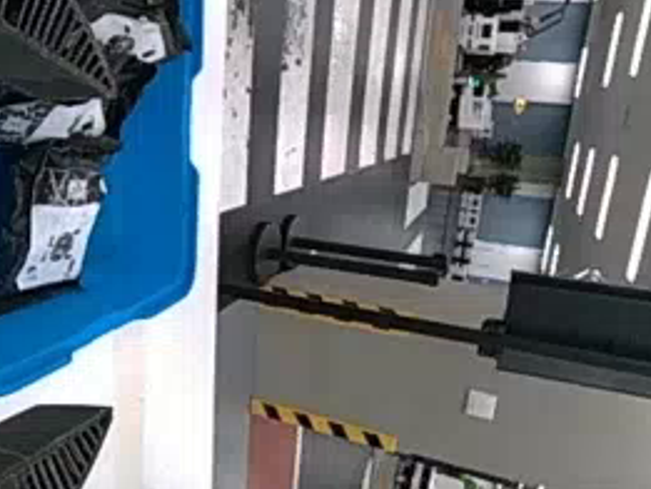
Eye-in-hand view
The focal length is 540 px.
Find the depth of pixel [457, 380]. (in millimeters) Pixel [457, 380] sits about 2530 millimeters away.
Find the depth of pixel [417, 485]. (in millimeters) Pixel [417, 485] sits about 10097 millimeters away.
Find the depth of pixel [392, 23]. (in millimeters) Pixel [392, 23] sits about 4592 millimeters away.
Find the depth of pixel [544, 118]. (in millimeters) Pixel [544, 118] sits about 12296 millimeters away.
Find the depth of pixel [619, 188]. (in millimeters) Pixel [619, 188] sits about 7297 millimeters away.
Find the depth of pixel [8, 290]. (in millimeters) Pixel [8, 290] sits about 367 millimeters away.
